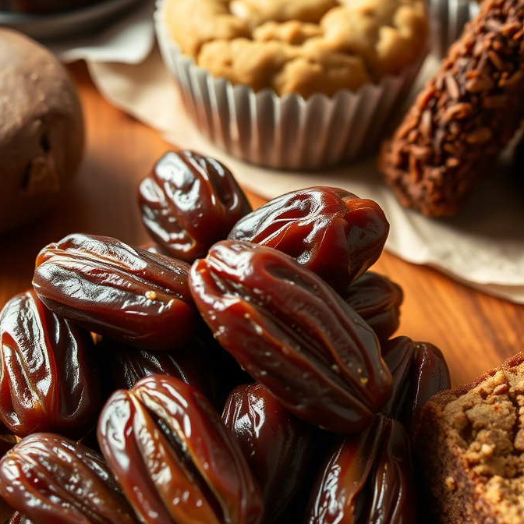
1. Check whether the baked good with cracked top near column 295, row 15 lies at a greater depth than the whole pitted date near column 292, row 333. Write 1 for yes and 0 for no.
1
2. If you stretched a string from the chocolate brownie piece near column 482, row 93 straight to the whole pitted date near column 292, row 333, how long would it be?
0.101 m.
3. What's the depth of the spot at pixel column 205, row 203 in this frame?
0.265 m.
4. What is the distance between the camera and the foil cupcake liner near column 284, row 115?
0.320 m.
5. Give me the depth of the chocolate brownie piece near column 482, row 93.
0.302 m.
6. Estimate, in the real 3D scene, the distance from the spot at pixel column 49, row 285 to the spot at pixel column 28, row 155.
0.060 m.
